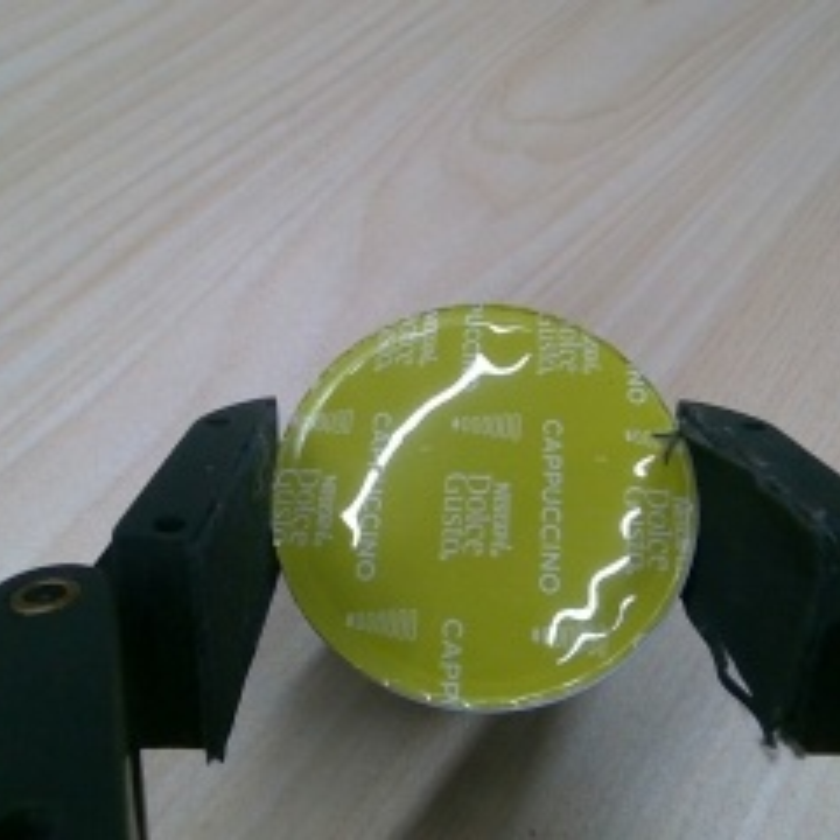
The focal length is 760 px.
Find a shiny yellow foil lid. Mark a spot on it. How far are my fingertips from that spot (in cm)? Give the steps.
Where the fingertips would meet: at (474, 470), depth ≈ 11.4 cm
Shiny yellow foil lid: at (488, 495), depth ≈ 8.1 cm
Forward = object depth - fingertip depth = 8.1 - 11.4 = -3.3 cm
Right of the fingertips ≈ -0.1 cm
Down from the fingertips ≈ 0.0 cm
Distance = √(forward² + right² + down²) = √((-3.3)² + (-0.1)² + 0.0²) = 3.3 cm
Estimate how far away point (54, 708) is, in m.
0.054
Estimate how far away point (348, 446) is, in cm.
8.4
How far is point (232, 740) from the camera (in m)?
0.116
